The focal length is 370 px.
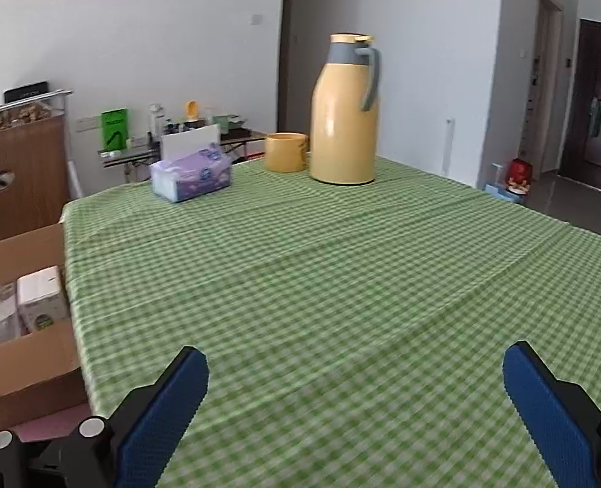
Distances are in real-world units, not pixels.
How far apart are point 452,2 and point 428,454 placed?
3266mm

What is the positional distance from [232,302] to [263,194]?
1.111 ft

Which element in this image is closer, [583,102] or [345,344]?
[345,344]

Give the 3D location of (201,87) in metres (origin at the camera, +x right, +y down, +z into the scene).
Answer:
(-0.775, -1.164, 2.579)

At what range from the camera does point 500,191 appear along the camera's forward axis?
2.73 meters

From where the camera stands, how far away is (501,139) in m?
2.78

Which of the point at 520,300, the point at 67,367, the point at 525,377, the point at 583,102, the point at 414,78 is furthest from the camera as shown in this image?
the point at 583,102

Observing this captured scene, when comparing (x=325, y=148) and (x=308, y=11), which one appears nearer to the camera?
(x=325, y=148)

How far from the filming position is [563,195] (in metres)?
3.19

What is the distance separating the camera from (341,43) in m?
0.66

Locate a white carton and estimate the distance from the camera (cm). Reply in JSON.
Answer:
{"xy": [43, 302], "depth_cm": 44.3}

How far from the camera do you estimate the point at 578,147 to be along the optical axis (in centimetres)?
360.4

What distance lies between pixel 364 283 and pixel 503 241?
0.27m

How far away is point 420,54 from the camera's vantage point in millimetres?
2837

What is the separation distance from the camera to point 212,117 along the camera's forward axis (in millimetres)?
2383

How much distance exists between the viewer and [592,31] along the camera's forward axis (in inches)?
114.75

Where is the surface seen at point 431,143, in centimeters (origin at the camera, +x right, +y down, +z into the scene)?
(112.4, -88.9, 303.4)

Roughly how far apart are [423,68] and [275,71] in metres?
1.27
